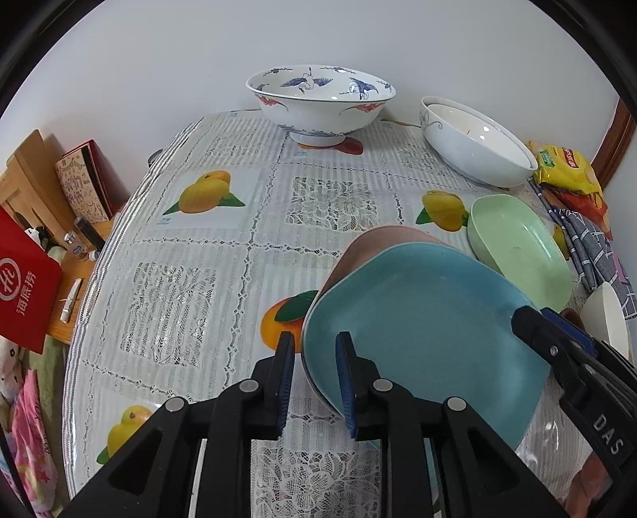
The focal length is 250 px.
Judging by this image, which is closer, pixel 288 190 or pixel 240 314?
pixel 240 314

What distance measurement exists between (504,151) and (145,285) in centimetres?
51.5

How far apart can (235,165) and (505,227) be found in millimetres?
326

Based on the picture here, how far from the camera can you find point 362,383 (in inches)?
3.11

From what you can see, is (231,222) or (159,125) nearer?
(231,222)

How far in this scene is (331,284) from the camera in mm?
143

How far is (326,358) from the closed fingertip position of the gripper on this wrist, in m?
0.01

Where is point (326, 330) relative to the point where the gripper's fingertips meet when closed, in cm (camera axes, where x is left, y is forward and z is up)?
(-0.7, 0.4, 0.6)

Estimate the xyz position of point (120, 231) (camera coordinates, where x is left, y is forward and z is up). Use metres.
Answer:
(0.209, 0.199, 0.050)

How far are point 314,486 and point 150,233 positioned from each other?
0.818ft

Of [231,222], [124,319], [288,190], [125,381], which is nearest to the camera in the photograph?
[125,381]

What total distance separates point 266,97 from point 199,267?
0.590ft

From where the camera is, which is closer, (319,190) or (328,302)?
(328,302)

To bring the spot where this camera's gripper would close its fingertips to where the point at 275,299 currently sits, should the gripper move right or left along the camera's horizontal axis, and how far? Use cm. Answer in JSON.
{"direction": "left", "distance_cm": 2.7}

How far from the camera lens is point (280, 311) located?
0.17 metres

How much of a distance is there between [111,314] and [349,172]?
0.27m

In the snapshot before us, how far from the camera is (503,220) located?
225mm

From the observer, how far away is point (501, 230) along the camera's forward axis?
220 mm

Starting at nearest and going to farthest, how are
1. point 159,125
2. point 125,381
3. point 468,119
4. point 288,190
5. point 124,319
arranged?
point 125,381 → point 124,319 → point 288,190 → point 468,119 → point 159,125

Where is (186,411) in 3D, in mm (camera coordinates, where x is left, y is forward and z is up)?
(41, 62, -43)

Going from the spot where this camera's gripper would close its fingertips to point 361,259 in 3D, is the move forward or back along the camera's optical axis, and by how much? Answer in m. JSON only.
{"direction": "forward", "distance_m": 0.030}

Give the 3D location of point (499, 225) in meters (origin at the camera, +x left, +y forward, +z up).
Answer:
(-0.215, 0.222, 0.061)

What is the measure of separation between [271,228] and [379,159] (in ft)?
0.55

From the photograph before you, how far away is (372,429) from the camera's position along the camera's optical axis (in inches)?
2.61

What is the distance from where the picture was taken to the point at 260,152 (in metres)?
0.26

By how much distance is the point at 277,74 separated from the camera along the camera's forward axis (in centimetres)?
25.6

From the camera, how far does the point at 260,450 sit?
122 millimetres
